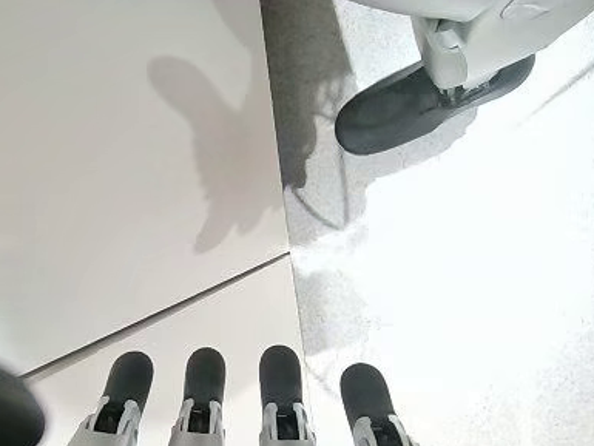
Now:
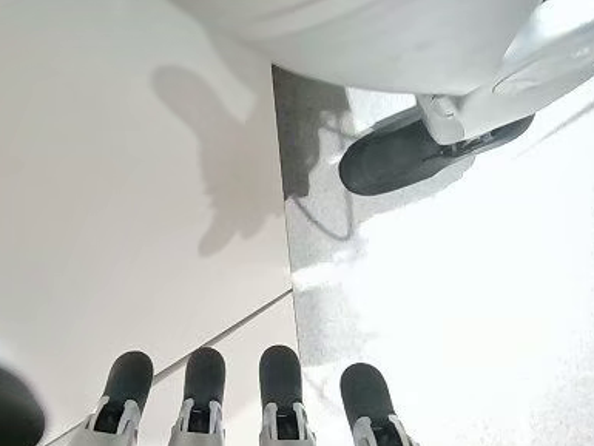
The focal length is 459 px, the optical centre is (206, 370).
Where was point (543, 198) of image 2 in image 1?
[546, 149]
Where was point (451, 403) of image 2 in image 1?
[455, 364]
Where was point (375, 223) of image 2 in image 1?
[374, 188]
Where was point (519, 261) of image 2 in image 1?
[521, 216]
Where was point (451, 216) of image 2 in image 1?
[451, 173]
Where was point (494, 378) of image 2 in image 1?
[498, 337]
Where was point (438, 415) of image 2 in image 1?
[443, 377]
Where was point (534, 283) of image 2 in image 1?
[538, 237]
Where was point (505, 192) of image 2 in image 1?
[506, 144]
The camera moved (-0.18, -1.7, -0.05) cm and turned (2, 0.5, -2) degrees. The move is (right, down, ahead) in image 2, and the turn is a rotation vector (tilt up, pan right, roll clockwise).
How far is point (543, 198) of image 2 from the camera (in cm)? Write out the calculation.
Match in image 1: (546, 149)
Lens distortion: small
With the camera's turn undone = (546, 149) rotated by (-2, -0.5, 2) degrees = (542, 181)
Parallax in y = 181 - 198 = -17 px
Pixels from centre = 181 - 370 = -189 px
Depth = (focal length × move down - pixels from centre × move ahead) / parallax = (459 × (-1.7) - (-189) × (-0.05)) / (-17) = (-780.3 - 9.45) / (-17) = -789.75 / (-17) = 46.5 cm
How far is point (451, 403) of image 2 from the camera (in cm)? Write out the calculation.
Match in image 1: (455, 364)
Lens distortion: small
With the camera's turn undone = (455, 364) rotated by (-2, -0.5, 2) degrees = (450, 389)
Parallax in y = 389 - 403 = -14 px
Pixels from centre = 389 - 370 = 19 px
Depth = (focal length × move down - pixels from centre × move ahead) / parallax = (459 × (-1.7) - 19 × (-0.05)) / (-14) = (-780.3 - (-0.95)) / (-14) = -779.35 / (-14) = 55.7 cm
